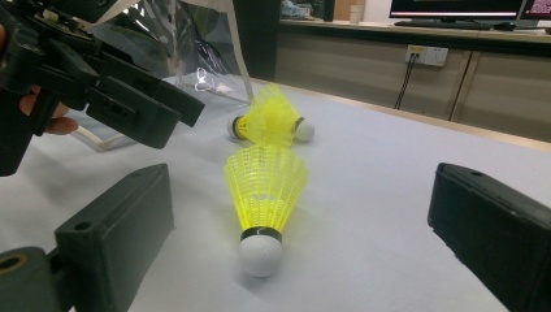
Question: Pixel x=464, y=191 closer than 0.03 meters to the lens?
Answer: no

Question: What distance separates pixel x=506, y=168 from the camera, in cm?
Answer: 30.1 centimeters from the camera.

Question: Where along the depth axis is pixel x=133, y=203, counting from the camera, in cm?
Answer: 6.4 centimeters from the camera.

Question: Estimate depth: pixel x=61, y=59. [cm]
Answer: 14.0 centimeters from the camera.

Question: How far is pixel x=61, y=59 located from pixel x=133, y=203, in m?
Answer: That's roughly 0.121 meters.

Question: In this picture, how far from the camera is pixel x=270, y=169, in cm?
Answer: That's 19.9 centimeters.

